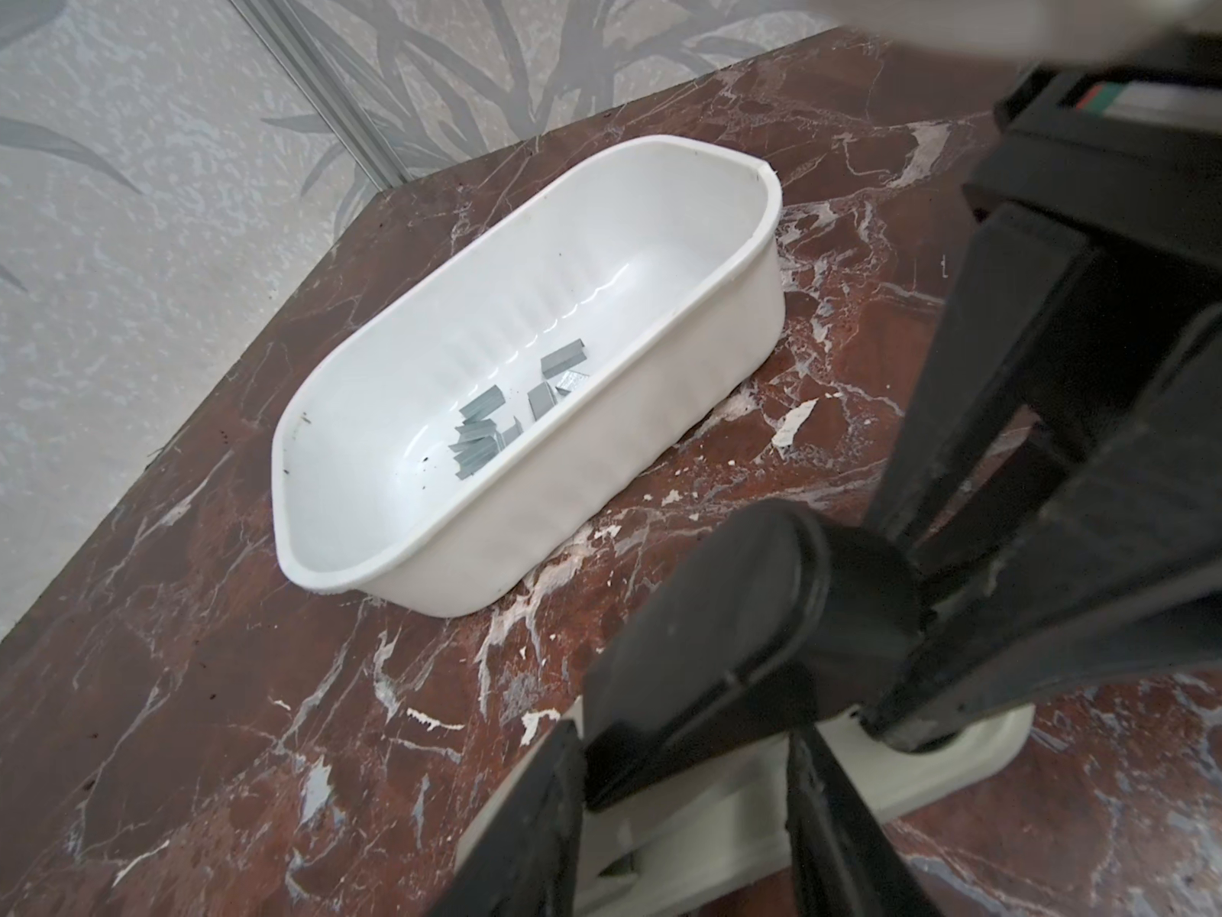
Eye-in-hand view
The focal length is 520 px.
Query: Please, the length of the white oval plastic tub seen at [632, 262], in cm? Just the number.
Result: 23.6
Query: Report the depth value at the white oval plastic tub seen at [632, 262]. Measure in cm. Just the number.
Result: 32.4
